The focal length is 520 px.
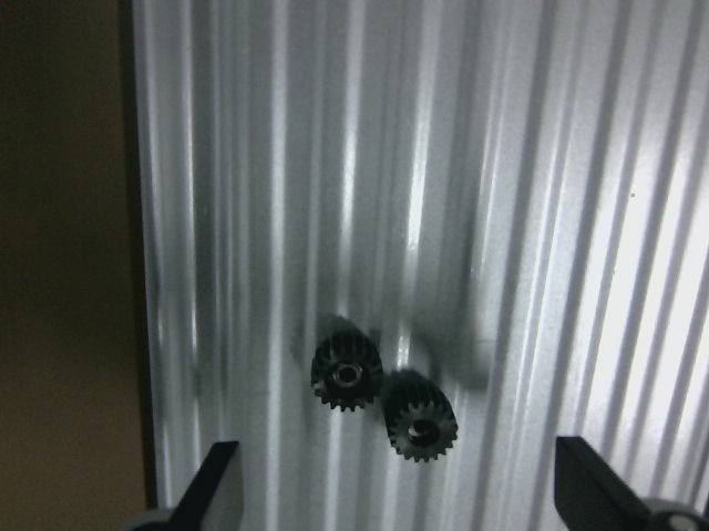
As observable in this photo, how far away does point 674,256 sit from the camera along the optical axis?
15.5cm

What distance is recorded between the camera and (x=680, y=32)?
13.9cm

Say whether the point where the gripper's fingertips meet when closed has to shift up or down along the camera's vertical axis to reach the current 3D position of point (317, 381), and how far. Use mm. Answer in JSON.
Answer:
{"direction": "up", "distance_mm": 24}

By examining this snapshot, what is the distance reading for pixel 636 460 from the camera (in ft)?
0.57

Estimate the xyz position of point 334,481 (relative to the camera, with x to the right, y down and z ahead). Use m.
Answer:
(-0.008, 0.073, 0.173)

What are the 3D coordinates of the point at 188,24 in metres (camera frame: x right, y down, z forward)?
(-0.044, -0.064, 0.136)

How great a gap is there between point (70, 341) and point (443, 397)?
4.63 inches

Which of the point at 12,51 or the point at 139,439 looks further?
the point at 139,439

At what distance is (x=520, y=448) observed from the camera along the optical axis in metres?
0.17

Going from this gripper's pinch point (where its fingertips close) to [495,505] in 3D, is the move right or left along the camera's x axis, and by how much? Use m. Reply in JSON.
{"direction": "right", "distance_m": 0.036}

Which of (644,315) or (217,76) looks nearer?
(217,76)

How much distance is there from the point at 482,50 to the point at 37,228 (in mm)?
137

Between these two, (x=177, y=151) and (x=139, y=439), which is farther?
(x=139, y=439)

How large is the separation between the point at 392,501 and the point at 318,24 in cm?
15.2

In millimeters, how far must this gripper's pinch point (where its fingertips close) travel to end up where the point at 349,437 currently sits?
17

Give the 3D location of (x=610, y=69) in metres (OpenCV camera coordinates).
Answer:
(0.070, -0.054, 0.141)

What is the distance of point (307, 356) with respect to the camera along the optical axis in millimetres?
162

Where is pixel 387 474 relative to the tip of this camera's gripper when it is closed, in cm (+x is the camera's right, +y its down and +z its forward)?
(-0.2, 1.3, 1.3)

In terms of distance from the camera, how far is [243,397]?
165 mm

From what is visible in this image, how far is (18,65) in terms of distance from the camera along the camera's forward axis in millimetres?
139

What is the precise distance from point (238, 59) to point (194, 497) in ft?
0.36

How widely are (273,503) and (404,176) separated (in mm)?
118

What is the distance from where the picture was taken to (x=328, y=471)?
0.565 ft

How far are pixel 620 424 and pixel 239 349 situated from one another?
0.13 meters

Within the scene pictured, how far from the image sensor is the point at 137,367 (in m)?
0.16
